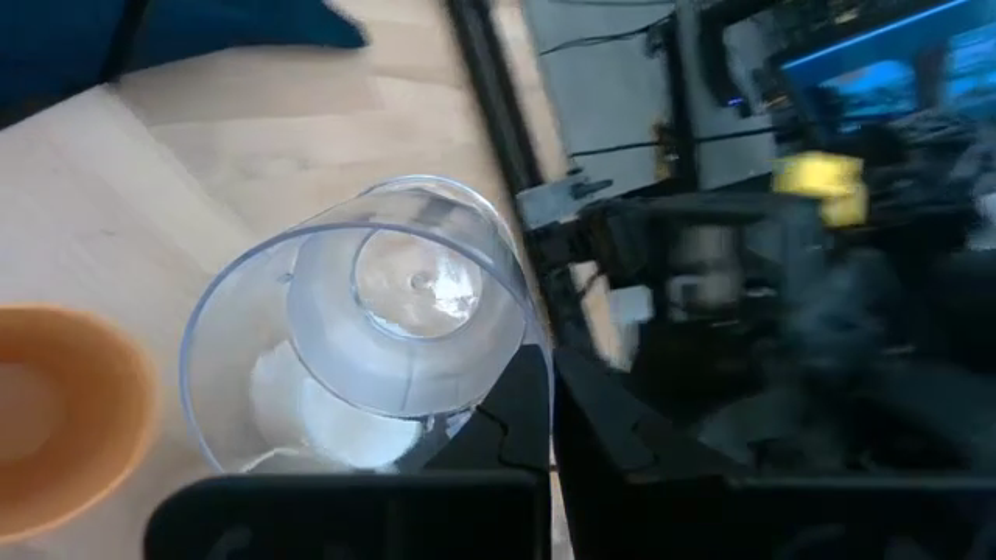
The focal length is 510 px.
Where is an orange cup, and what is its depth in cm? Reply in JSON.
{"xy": [63, 413], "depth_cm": 24.4}
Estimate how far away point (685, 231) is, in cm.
17.2
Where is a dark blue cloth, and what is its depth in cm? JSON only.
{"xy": [170, 38], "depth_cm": 32.8}
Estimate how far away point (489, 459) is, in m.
0.061
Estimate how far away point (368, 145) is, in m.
0.491
